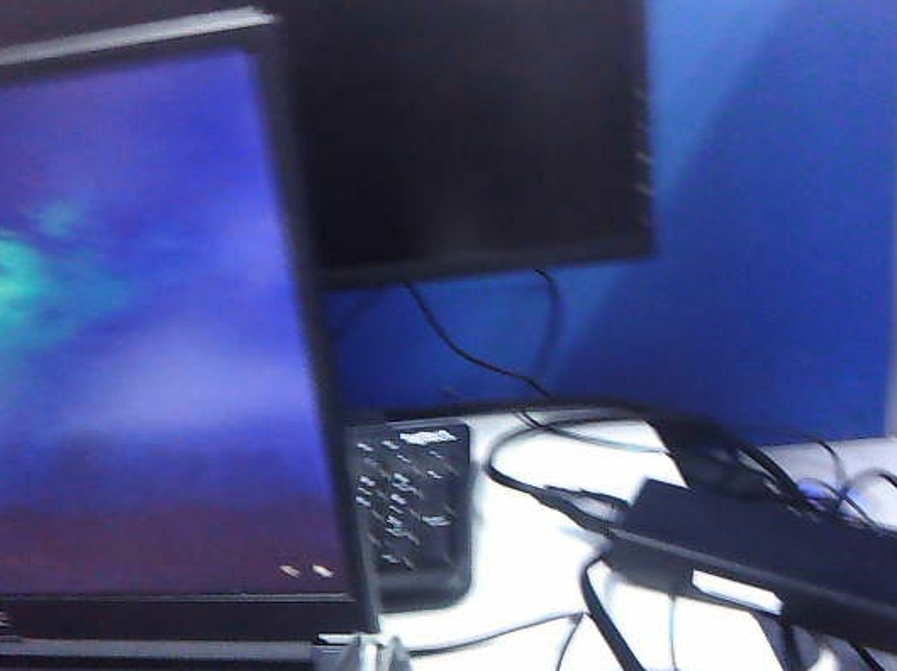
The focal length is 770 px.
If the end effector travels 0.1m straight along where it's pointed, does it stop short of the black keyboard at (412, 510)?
yep
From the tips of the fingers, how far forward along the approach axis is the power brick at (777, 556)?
0.182m.
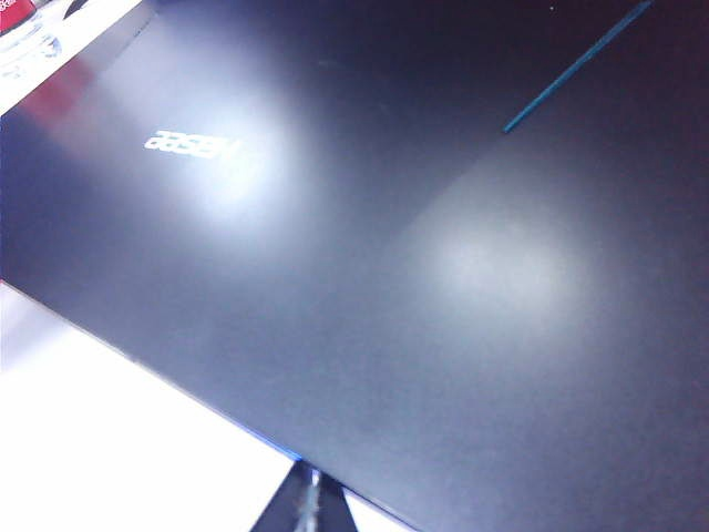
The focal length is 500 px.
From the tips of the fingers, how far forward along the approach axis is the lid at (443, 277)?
0.031m.
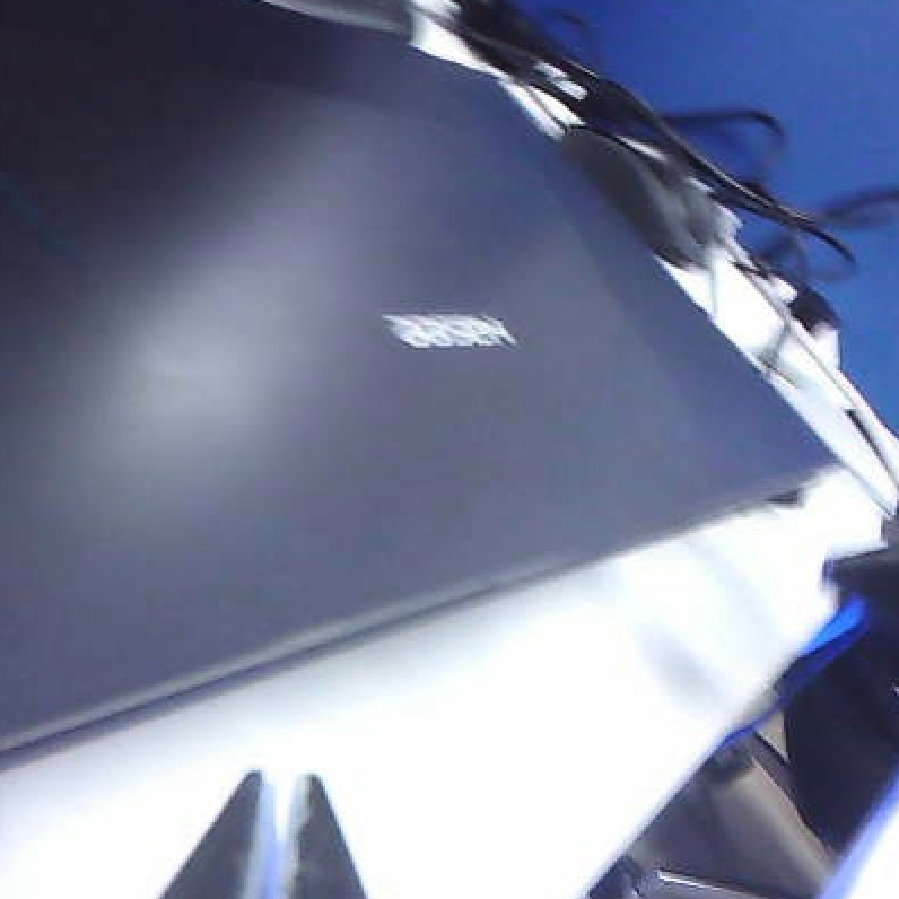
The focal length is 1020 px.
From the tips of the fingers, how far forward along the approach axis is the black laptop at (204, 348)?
0.141m.
